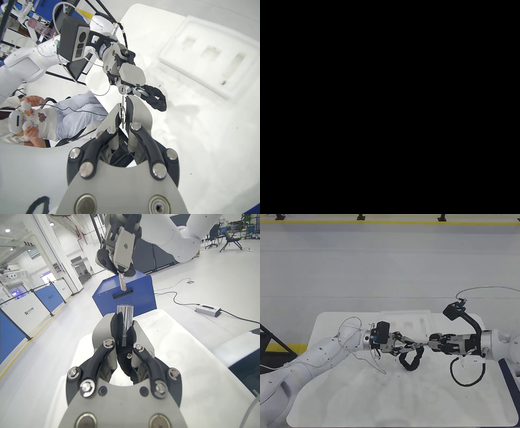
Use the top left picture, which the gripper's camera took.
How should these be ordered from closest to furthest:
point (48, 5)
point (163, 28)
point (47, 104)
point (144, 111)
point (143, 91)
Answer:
point (144, 111) → point (143, 91) → point (163, 28) → point (47, 104) → point (48, 5)

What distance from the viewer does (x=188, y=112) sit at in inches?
14.61

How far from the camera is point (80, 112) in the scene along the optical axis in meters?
0.813

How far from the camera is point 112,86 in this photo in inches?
22.31

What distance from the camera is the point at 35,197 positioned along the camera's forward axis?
0.661 feet

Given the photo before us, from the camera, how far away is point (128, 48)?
21.10 inches

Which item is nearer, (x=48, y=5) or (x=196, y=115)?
(x=196, y=115)

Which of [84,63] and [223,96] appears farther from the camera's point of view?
[84,63]

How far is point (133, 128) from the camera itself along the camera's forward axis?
8.5 centimetres

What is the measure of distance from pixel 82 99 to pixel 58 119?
268mm

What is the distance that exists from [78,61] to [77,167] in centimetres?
123.2

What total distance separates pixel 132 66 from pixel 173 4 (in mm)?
1478

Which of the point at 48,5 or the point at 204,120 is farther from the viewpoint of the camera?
the point at 48,5

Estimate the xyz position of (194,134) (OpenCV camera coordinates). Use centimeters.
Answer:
(25.4, 12.2, 35.5)

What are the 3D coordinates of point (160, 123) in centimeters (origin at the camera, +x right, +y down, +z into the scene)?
(14.3, 9.0, 42.3)

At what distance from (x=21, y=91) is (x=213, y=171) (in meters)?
4.406

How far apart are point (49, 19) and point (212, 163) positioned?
2.284 m

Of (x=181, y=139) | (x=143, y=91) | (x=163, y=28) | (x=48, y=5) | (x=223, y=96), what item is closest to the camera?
(x=143, y=91)

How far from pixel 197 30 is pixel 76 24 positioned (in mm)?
431

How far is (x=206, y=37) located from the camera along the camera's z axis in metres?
0.330

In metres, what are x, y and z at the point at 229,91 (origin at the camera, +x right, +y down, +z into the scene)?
(0.328, -0.035, 0.284)

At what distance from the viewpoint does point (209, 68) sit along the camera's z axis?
1.055ft

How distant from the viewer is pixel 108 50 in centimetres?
22.4
